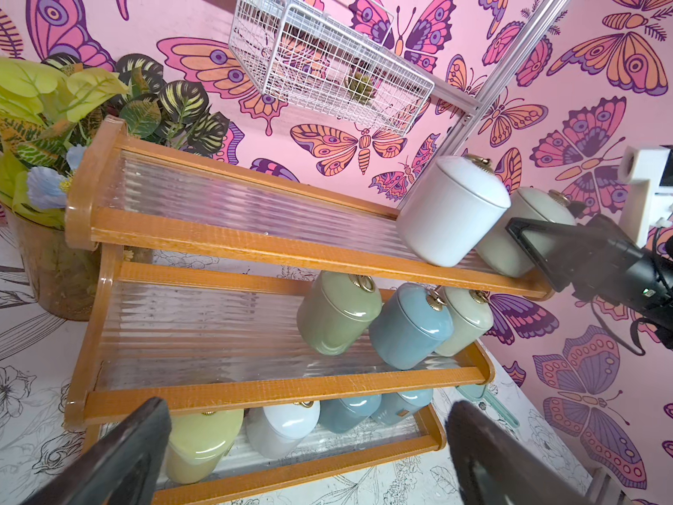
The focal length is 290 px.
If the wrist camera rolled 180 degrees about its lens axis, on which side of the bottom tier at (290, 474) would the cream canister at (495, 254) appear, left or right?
left

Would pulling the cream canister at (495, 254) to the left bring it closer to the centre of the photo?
yes

